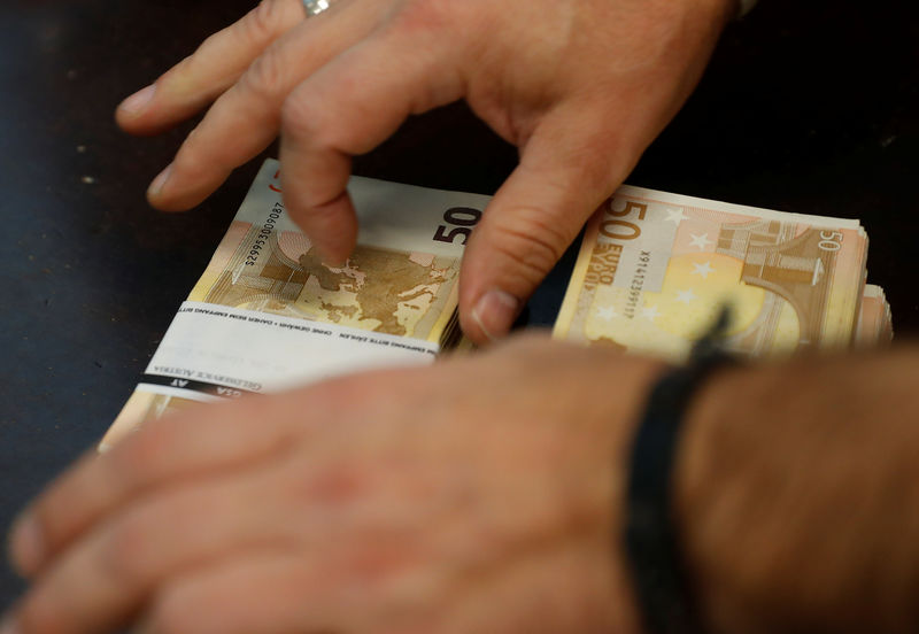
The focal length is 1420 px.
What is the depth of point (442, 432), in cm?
27.7
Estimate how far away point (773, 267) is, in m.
0.39
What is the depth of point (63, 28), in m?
0.49
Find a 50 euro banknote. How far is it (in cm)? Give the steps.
Position in the image: (310, 299)
Edges: (100, 447), (486, 202)
Apparent size = sqrt((486 - 100)^2 + (447 - 202)^2) = 457 px
True size ≈ 12.5 cm
Distance = focal length * true size / apparent size = 1420 * 12.5 / 457 = 38.8 cm
